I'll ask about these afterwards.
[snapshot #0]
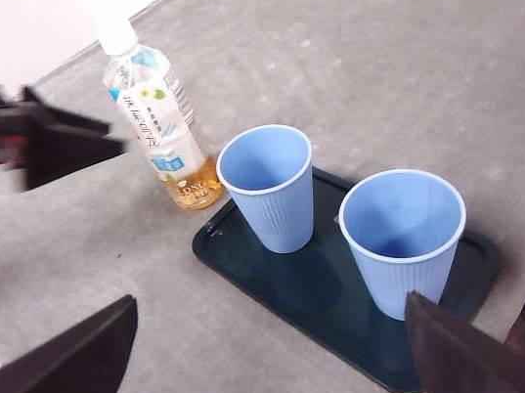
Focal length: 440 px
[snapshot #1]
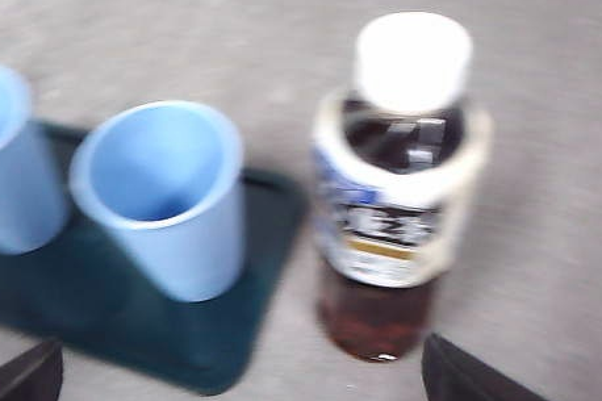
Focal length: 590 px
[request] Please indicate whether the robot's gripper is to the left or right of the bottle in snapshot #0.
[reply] Right
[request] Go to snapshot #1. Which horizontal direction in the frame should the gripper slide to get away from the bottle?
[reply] Left
